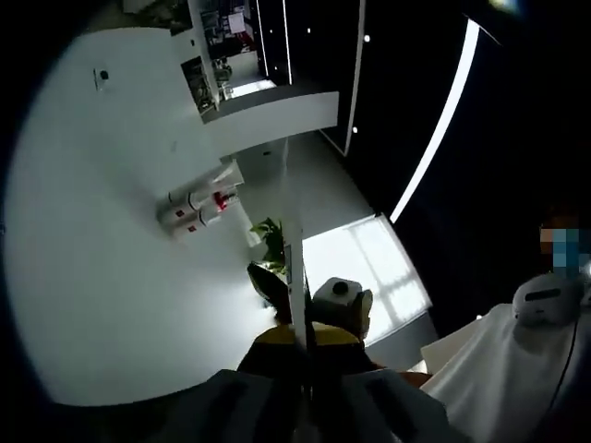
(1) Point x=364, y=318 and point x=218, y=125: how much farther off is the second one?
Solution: ~1.97 m
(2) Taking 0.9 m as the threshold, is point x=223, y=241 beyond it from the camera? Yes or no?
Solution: no
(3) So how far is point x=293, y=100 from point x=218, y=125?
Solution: ~1.11 m
